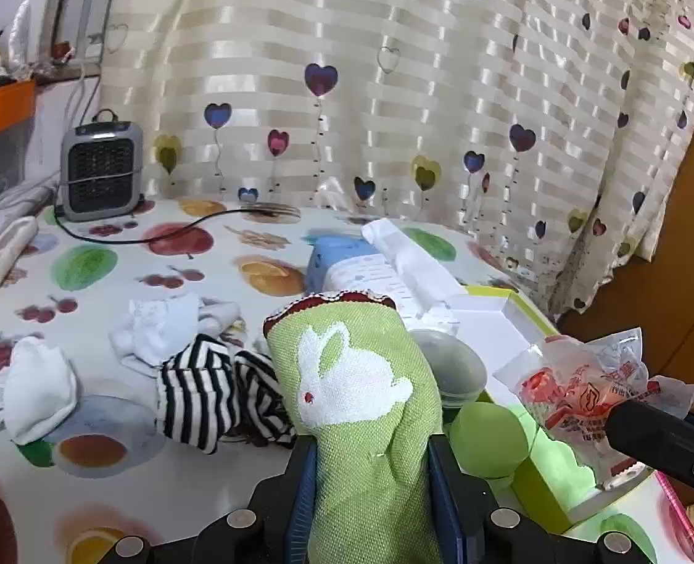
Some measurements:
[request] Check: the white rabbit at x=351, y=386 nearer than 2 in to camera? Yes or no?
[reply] No
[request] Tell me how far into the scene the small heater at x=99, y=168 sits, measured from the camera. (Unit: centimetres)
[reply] Around 41.1 cm.
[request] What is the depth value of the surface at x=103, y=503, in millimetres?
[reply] 162 mm, roughly.
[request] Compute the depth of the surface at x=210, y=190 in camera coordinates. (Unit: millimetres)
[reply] Close to 641 mm.
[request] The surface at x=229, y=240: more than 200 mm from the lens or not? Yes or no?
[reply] Yes
